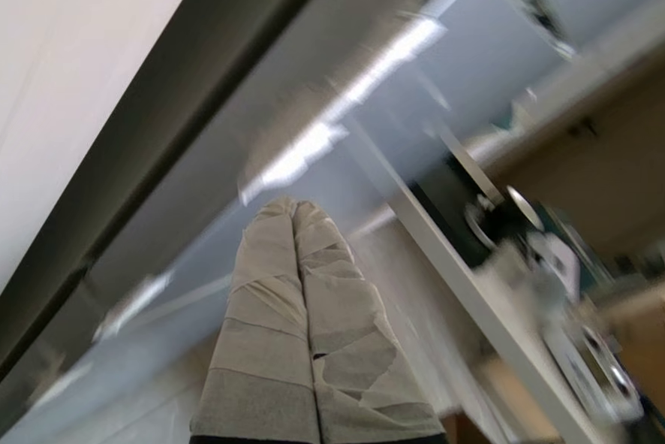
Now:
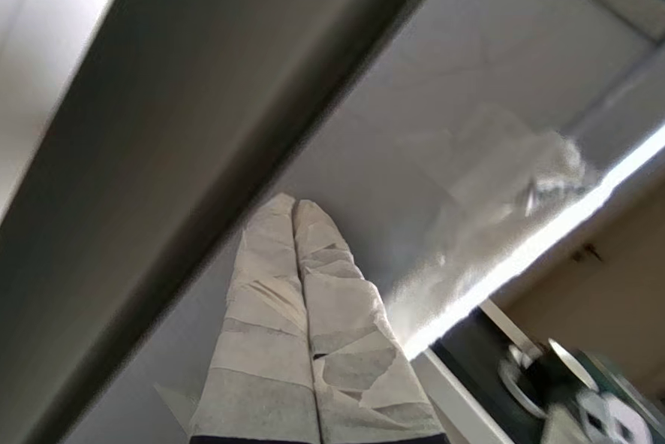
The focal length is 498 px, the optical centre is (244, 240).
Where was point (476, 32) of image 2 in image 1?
out of view
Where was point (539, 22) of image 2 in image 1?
out of view
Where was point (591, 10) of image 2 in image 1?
out of view
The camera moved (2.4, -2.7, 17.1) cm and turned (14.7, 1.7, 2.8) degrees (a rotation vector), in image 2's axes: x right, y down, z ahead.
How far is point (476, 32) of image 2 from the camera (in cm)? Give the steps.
Match in image 1: out of view, so can't triangulate
Depth by eye ≈ 13.2 cm
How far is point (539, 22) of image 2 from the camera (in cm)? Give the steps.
Match in image 1: out of view, so can't triangulate
Depth by eye ≈ 12.6 cm
